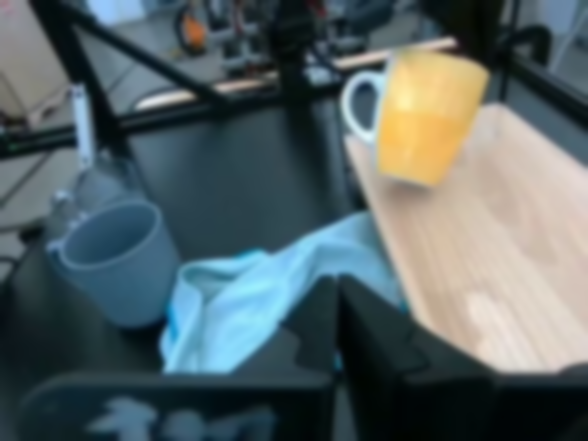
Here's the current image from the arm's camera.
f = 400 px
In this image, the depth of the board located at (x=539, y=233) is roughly 30.5 centimeters.
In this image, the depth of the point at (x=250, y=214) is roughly 46.6 centimeters.
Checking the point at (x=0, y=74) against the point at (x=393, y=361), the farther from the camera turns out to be the point at (x=0, y=74).
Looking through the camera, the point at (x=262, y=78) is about 77.9 centimeters away.
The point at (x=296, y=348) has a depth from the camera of 6.4 centimeters.
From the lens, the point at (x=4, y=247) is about 200.1 centimeters away.
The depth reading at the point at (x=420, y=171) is 32.8 centimeters.
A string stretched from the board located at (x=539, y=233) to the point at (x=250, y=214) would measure 29.2 centimeters.
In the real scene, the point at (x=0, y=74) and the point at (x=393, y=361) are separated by 380.6 centimeters, point to point.
